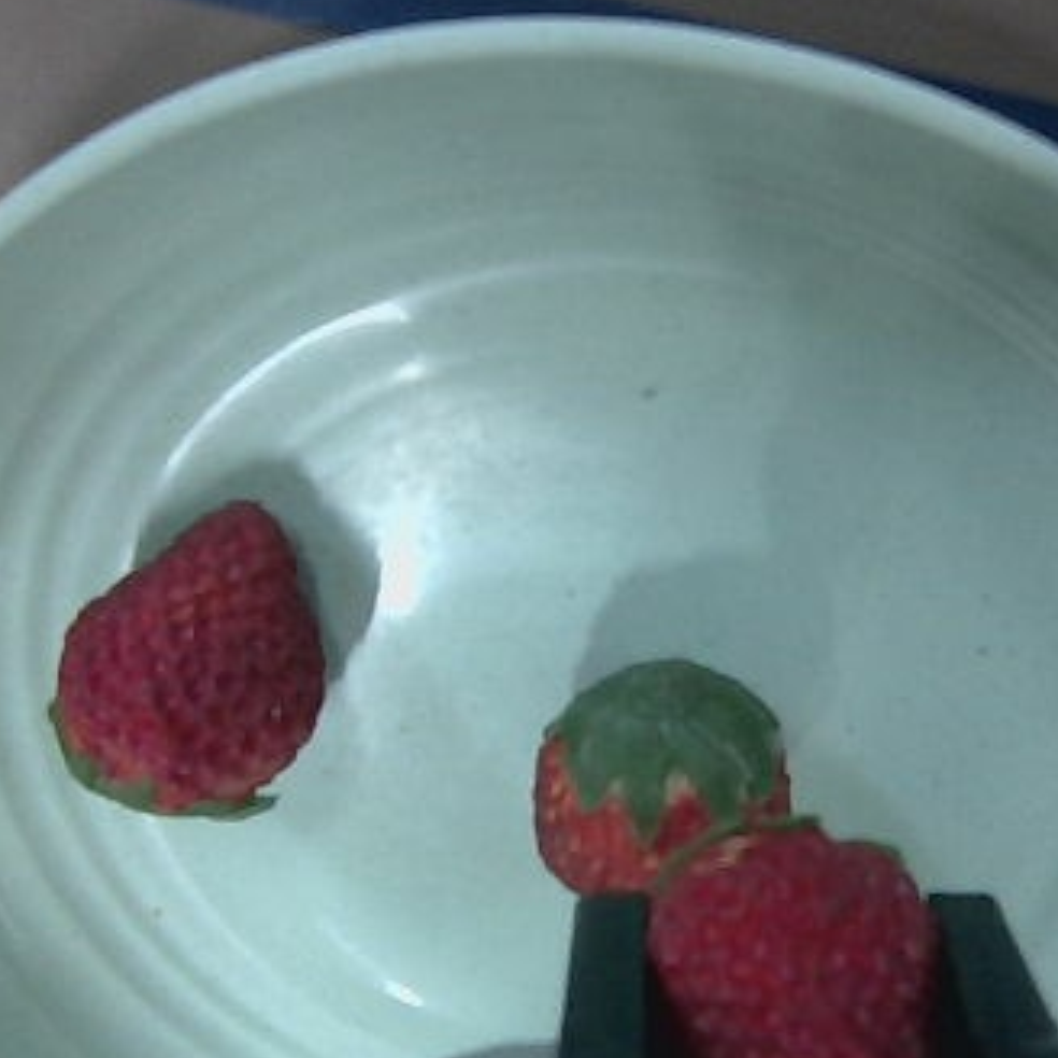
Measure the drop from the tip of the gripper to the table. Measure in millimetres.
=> The fingertips are 49 millimeters off the table.
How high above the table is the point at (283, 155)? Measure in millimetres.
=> Relative to the table, the height of the point at (283, 155) is 21 millimeters.
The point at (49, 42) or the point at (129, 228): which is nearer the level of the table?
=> Of the point at (49, 42) and the point at (129, 228), the point at (49, 42) is lower.
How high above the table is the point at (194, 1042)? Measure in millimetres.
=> Relative to the table, the height of the point at (194, 1042) is 15 millimeters.
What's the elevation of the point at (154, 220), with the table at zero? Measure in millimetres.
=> Relative to the table, the height of the point at (154, 220) is 21 millimeters.
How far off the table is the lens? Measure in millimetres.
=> The lens's height over the table is 164 millimeters.
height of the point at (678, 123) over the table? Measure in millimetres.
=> The point at (678, 123) is 18 millimeters above the table.
